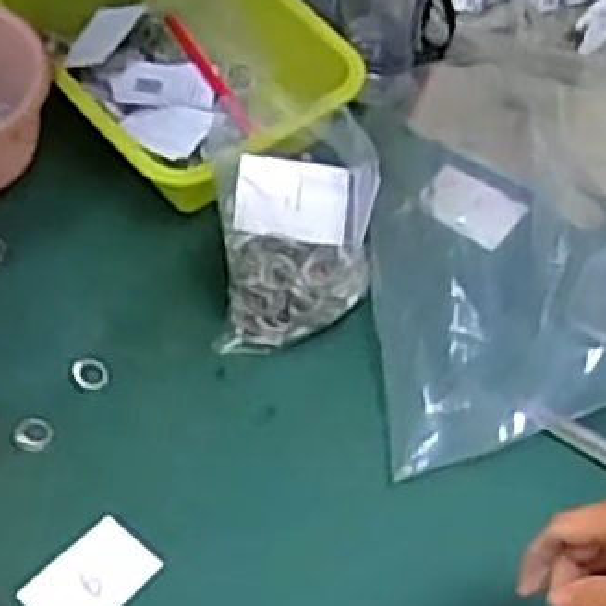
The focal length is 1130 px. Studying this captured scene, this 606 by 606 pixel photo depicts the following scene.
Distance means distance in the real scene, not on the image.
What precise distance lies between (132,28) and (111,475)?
1.344ft

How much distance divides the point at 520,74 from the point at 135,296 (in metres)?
0.377

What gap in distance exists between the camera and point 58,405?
769 millimetres

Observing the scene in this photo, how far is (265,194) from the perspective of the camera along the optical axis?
2.405ft

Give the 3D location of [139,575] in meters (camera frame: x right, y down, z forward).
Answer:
(-0.101, 0.170, 0.699)

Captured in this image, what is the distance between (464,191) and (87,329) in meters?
0.307

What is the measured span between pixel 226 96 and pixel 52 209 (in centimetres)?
17.6

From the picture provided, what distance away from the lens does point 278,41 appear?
919 millimetres

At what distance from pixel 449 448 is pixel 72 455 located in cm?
24.7

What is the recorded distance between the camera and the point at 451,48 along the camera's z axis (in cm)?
95.3

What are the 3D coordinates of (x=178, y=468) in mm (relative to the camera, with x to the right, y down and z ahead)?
(-81, 109, 742)

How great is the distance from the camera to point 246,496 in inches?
28.84

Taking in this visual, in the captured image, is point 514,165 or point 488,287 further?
point 514,165

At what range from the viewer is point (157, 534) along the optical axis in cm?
71.5

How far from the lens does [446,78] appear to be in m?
0.936

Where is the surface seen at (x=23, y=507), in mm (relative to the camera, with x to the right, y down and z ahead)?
(-177, 130, 720)

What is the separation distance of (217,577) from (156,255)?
251mm

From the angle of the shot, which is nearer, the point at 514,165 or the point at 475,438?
the point at 475,438

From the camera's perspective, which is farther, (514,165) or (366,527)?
(514,165)

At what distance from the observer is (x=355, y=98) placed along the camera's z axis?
0.890m

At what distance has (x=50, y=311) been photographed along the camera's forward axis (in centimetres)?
81.2
